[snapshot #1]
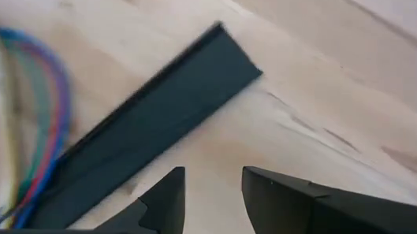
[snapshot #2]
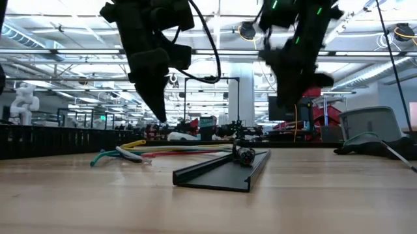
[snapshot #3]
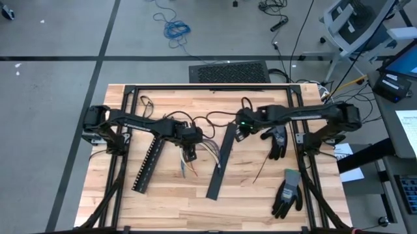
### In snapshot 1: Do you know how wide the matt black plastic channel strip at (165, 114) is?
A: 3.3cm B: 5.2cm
B

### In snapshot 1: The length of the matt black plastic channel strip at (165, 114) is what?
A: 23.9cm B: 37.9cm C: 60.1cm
A

